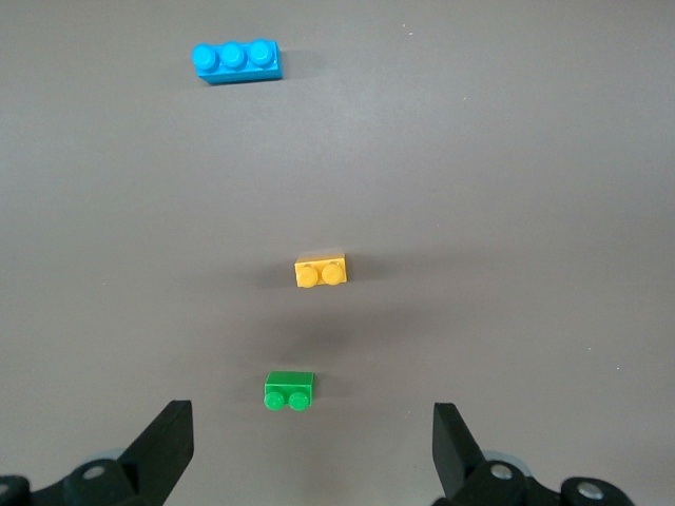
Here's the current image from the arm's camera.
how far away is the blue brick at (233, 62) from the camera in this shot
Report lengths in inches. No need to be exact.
18 in
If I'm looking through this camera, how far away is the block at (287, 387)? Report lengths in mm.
545 mm
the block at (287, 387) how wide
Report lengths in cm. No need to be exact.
6 cm
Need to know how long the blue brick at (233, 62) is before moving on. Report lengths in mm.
96 mm
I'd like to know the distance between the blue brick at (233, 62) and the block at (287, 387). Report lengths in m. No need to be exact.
0.40 m
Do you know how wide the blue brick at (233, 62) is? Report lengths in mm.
48 mm
